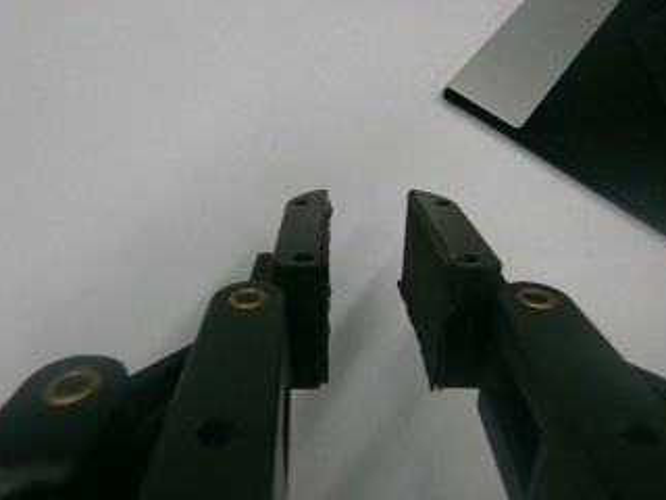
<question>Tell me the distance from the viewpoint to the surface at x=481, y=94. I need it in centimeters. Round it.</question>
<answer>16 cm</answer>
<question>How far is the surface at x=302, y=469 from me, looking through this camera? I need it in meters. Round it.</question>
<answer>0.11 m</answer>
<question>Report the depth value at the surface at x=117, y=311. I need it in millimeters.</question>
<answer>125 mm</answer>
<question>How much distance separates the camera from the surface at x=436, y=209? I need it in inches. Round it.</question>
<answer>4 in</answer>
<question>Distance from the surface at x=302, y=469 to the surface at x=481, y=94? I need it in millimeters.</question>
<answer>134 mm</answer>
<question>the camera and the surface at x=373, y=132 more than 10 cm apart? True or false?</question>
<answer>True</answer>
